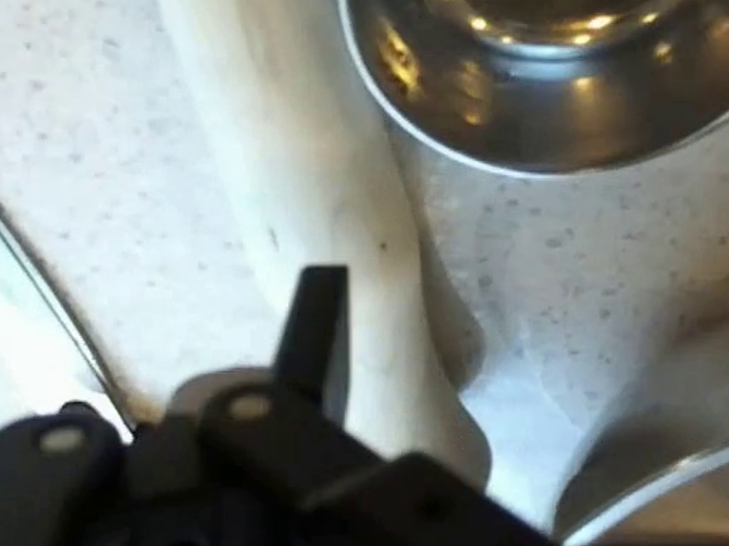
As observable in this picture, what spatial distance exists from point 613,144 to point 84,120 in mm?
123

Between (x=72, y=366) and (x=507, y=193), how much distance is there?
13.0cm

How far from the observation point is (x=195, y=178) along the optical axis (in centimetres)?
25.4

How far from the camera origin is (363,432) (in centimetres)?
25.3

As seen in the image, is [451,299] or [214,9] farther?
[451,299]

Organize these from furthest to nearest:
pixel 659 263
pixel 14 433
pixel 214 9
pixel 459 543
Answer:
pixel 659 263 → pixel 214 9 → pixel 14 433 → pixel 459 543

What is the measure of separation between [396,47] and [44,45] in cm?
8.7

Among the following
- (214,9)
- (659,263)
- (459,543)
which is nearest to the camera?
(459,543)

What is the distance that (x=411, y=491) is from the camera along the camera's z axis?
3.76 inches

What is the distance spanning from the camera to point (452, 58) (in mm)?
204

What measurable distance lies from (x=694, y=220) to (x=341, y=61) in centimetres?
10.9

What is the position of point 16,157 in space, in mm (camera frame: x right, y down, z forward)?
(-83, -28, 253)

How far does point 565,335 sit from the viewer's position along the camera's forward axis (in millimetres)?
285

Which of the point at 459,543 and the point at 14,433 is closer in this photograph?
the point at 459,543

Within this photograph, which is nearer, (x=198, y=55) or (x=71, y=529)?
(x=71, y=529)

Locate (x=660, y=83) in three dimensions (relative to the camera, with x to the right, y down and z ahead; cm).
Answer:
(6.1, -3.9, 20.7)

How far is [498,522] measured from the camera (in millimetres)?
92

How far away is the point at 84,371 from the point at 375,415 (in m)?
0.09

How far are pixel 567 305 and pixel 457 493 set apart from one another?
189 mm

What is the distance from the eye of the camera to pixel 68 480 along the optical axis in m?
0.10

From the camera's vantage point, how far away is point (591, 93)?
20.9cm

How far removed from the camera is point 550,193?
25.3 cm

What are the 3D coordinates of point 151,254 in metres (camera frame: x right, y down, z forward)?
(-0.054, -0.005, 0.271)
